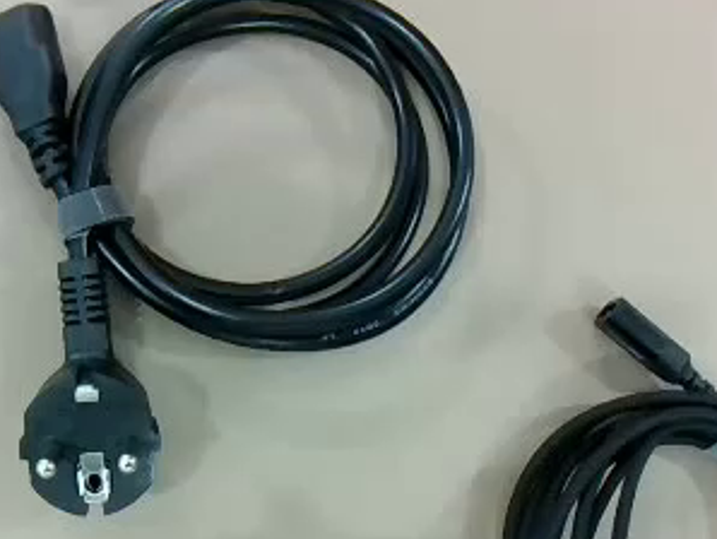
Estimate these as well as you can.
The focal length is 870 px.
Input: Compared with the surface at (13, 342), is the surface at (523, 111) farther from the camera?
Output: yes
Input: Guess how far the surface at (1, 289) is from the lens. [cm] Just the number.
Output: 24.5
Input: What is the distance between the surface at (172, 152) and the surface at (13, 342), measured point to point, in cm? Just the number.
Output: 7.6
